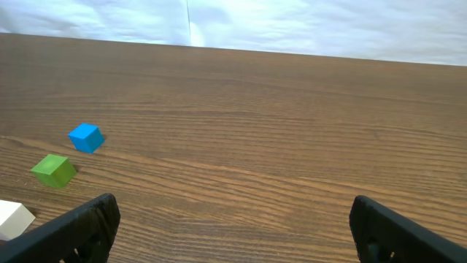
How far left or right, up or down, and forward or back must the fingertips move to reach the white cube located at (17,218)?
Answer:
Left by 20.5 centimetres, then down by 10.2 centimetres, then forward by 8.3 centimetres.
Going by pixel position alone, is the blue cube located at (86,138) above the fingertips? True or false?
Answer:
True.
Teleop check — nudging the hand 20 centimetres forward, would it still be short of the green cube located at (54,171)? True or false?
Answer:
False.
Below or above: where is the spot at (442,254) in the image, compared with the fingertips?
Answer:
Below.
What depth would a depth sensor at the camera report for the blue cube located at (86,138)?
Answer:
30.3 centimetres.
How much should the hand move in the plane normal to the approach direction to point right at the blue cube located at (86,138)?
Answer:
Left by 19.0 centimetres, then down by 7.5 centimetres.
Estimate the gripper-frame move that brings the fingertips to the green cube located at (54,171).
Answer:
Left by 19.8 centimetres, then down by 8.5 centimetres, then forward by 13.3 centimetres.
